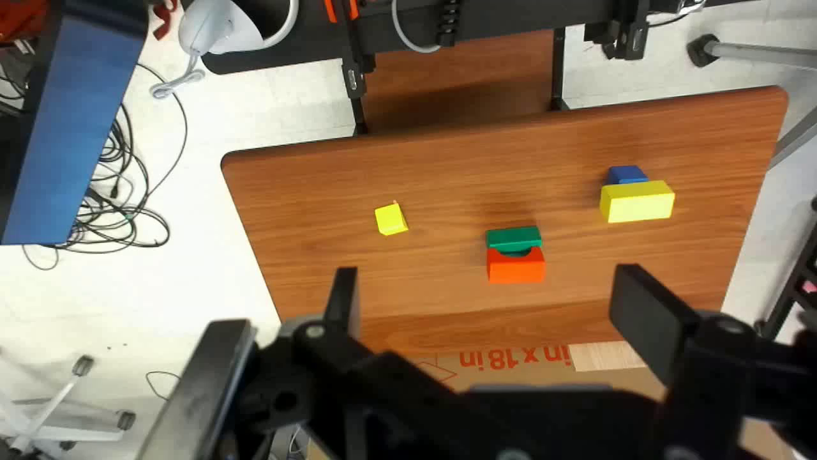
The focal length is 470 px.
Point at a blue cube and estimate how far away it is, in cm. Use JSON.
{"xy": [622, 174], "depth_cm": 50.4}
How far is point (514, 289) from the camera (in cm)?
62.1
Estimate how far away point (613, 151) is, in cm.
50.4
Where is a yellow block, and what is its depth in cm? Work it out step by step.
Location: (634, 202)
Edge pixels: (635, 183), (639, 220)
Size in pixels = √((639 − 635)² + (220 − 183)²) = 37 px
True size ≈ 3.9 cm
Depth = focal length × true size / size in pixels = 470 × 3.9 / 37 = 49.5 cm
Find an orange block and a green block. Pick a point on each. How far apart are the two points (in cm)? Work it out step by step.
Orange block: pixel (512, 270), depth ≈ 54.3 cm
Green block: pixel (509, 240), depth ≈ 55.0 cm
Difference across the image ≈ 3.5 cm
Depth difference = 55.0 − 54.3 = 0.7 cm
Distance = √(difference across the image² + depth difference²) = √(3.5² + 0.7²) = 3.6 cm
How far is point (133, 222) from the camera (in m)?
1.567
